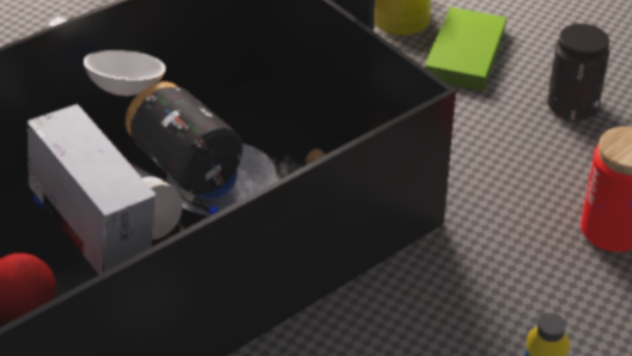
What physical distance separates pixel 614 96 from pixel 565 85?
121 millimetres

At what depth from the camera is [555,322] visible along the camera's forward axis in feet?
4.159

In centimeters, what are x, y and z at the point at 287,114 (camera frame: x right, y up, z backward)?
(-3.9, 9.0, -167.5)

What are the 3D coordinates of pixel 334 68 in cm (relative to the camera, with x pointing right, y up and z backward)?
(2.4, 14.5, -155.7)

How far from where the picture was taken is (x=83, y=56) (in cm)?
151.3

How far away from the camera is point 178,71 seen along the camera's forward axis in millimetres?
1631

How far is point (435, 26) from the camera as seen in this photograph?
183.6 cm

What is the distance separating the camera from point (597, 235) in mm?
1467

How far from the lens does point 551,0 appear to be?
188.7 cm

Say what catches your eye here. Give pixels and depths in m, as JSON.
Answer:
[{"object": "box", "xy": [89, 189], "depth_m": 1.252}, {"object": "mug", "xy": [401, 6], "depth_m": 1.782}]

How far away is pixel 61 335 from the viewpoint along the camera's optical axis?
3.824ft

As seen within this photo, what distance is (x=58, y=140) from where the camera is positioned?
1.299m
